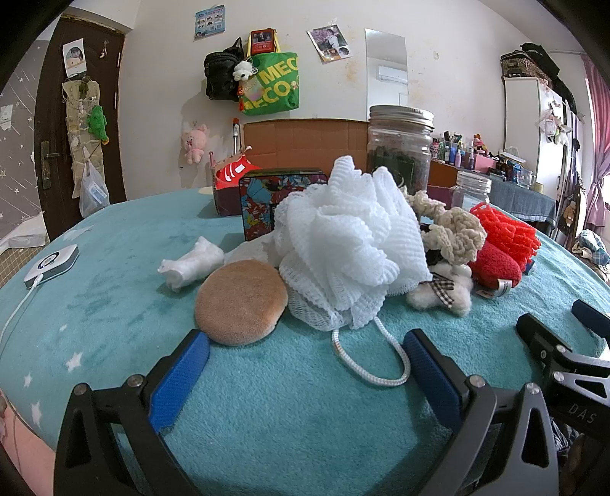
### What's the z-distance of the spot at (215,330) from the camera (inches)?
Depth: 4.2 inches.

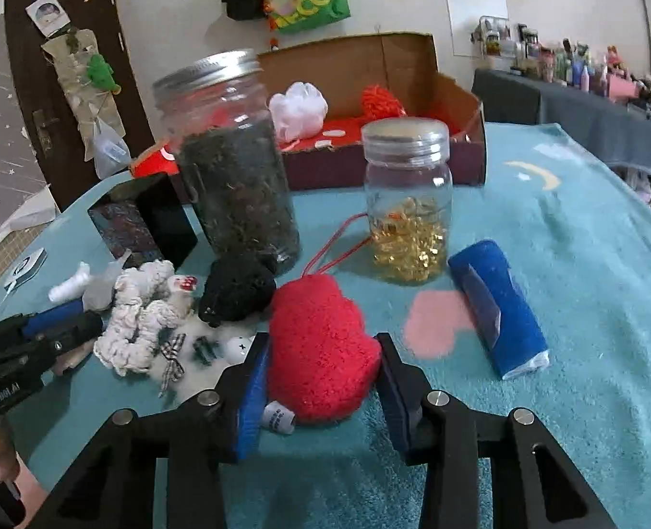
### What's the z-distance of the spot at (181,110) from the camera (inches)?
Depth: 4.3 inches.

